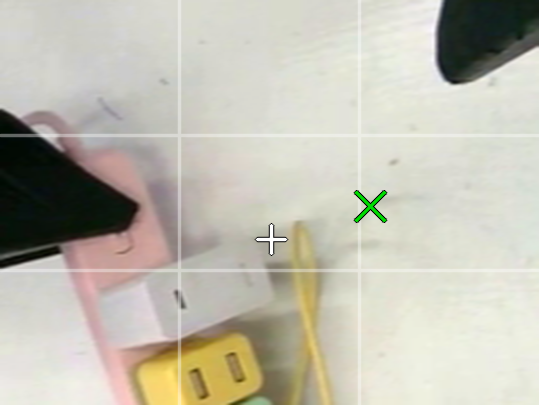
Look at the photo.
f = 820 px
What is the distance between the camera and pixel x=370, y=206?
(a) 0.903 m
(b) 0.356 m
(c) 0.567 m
(b) 0.356 m
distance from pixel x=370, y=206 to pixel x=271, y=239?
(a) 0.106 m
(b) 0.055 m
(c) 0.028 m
(b) 0.055 m
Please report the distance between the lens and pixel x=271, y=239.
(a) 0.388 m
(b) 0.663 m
(a) 0.388 m
